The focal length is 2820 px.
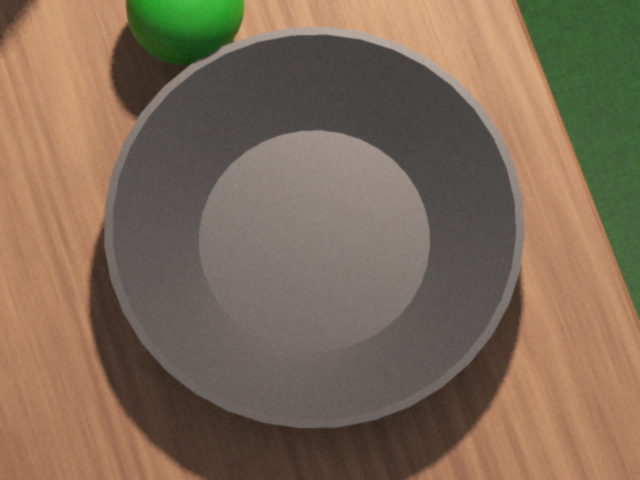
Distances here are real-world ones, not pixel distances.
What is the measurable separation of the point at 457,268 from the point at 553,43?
2.926 feet

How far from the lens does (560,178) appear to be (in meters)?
1.02

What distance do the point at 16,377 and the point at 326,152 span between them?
13.7cm

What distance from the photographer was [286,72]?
101.4 cm

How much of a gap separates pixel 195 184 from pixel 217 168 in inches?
0.41

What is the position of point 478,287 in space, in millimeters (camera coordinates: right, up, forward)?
(56, -17, 989)

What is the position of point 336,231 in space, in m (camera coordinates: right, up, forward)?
(0.006, 0.003, 1.008)

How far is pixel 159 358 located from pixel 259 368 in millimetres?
37

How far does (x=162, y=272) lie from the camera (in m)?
0.99

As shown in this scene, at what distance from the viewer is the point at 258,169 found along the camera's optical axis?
101.5cm

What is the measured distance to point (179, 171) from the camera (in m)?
1.01

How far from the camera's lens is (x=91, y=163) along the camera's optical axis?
3.347 ft

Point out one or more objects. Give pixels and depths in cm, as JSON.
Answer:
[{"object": "plate", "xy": [314, 227], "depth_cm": 100.9}]

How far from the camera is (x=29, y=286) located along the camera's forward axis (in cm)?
100.7

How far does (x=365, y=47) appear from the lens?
3.312 ft
